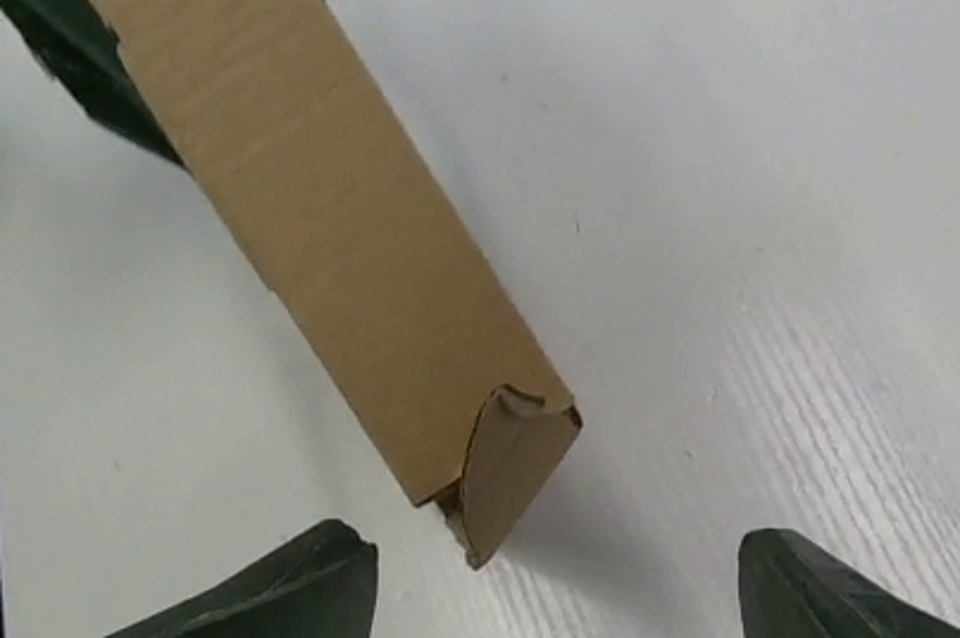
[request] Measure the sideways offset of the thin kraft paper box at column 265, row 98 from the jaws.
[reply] 4.6 centimetres to the left
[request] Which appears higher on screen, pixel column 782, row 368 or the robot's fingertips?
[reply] Pixel column 782, row 368
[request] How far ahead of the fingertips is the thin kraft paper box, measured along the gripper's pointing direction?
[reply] Approximately 5.4 centimetres
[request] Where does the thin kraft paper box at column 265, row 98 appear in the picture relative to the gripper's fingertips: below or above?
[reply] Above
